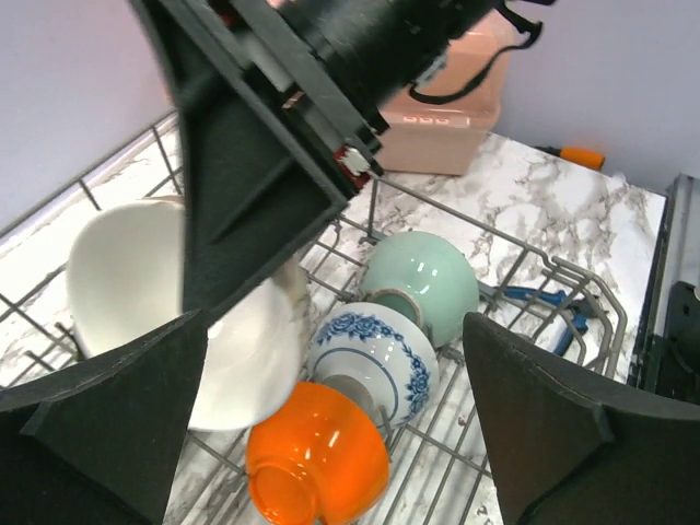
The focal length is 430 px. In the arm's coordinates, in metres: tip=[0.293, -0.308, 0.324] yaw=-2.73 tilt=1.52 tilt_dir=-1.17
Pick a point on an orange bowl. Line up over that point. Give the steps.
Orange bowl: pixel (317, 458)
Spot straight below the gripper: (335, 453)
Gap right in the image ≈ -0.011 m
Gap up in the image ≈ -0.004 m
Image right, in the arm's axes = (cos(yaw), sin(yaw)) = (cos(-2.73), sin(-2.73)) = (-0.916, -0.400)
Image up, in the arm's axes = (-sin(yaw), cos(yaw)) = (0.400, -0.916)
Move = gap right × image right + gap up × image up = -0.011 × (-0.916, -0.400) + (-0.004) × (0.400, -0.916) = (0.008, 0.008) m
Goal = tip + move = (0.293, -0.308) + (0.008, 0.008) = (0.301, -0.300) m
Distance to move = √(0.008² + 0.008²) = 0.011 m
Lined up before moving (within 0.02 m)? 0.011 < 0.02, so yes
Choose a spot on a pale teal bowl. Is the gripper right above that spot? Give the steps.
Pale teal bowl: pixel (419, 276)
Spot straight below the gripper: (335, 453)
Gap right in the image ≈ 0.070 m
Gap up in the image ≈ 0.143 m
Image right, in the arm's axes = (cos(yaw), sin(yaw)) = (cos(-2.73), sin(-2.73)) = (-0.916, -0.400)
Image up, in the arm's axes = (-sin(yaw), cos(yaw)) = (0.400, -0.916)
Move = gap right × image right + gap up × image up = 0.070 × (-0.916, -0.400) + 0.143 × (0.400, -0.916) = (-0.007, -0.159) m
Goal = tip + move = (0.293, -0.308) + (-0.007, -0.159) = (0.286, -0.467) m
Distance to move = √((-0.007)² + (-0.159)²) = 0.159 m
Lined up (within 0.02 m)? 0.159 ≥ 0.02, so no
